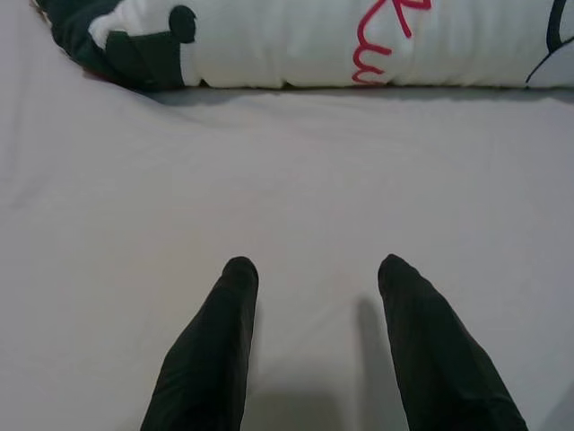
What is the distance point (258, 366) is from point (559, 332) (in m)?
0.12

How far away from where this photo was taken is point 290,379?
0.13 meters

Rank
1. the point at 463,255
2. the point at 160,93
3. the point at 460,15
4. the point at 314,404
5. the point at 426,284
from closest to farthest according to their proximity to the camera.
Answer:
1. the point at 426,284
2. the point at 314,404
3. the point at 463,255
4. the point at 460,15
5. the point at 160,93

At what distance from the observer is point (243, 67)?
0.22 metres

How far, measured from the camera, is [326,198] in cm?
18.4

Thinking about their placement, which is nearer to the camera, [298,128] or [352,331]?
[352,331]

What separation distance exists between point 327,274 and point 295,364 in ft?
0.13

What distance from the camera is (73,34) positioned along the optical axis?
244mm

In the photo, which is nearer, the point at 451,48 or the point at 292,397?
the point at 292,397

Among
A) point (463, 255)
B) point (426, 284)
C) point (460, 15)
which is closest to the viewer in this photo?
point (426, 284)

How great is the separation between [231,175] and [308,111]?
6.8 cm

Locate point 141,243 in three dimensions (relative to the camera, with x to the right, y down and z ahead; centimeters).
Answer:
(-6.9, 1.3, 16.9)

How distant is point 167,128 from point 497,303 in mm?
198

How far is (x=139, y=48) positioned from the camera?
21.9 cm

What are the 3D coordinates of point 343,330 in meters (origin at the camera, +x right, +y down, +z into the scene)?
(0.021, 0.044, 0.140)

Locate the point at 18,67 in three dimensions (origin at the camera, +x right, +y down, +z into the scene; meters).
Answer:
(-0.211, -0.114, 0.281)

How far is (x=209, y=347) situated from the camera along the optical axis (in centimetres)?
6.8

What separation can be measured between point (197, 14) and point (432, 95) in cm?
15.0

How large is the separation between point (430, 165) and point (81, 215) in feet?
0.60

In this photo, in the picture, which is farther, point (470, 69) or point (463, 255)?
point (470, 69)

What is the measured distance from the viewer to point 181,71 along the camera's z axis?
226mm

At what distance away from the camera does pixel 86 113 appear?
0.24 metres

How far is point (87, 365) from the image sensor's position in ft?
0.44
